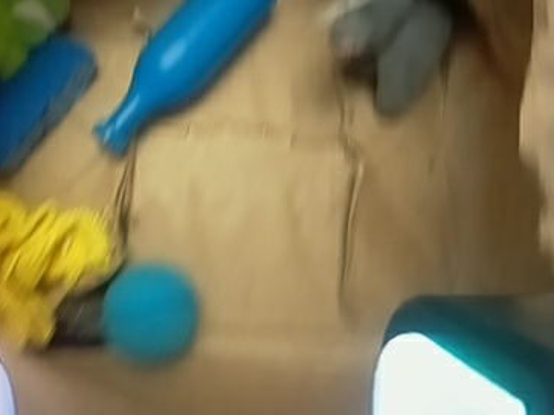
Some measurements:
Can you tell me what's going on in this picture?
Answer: A blurry view looks down on a brown, cardboard-like surface with several colorful objects scattered around its edges.
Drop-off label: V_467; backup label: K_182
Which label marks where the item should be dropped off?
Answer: The drop-off label is V_467.
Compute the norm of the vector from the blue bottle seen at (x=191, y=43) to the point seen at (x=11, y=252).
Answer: 12 cm
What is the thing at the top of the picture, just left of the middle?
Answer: A blue bottle-shaped object
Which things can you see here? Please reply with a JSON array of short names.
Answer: ["blue bottle-shaped object", "teal ball", "yellow bunched-up item", "gray soft-looking object", "blue block-like object", "green object", "brown cardboard surface", "dark teal object with a bright white area"]
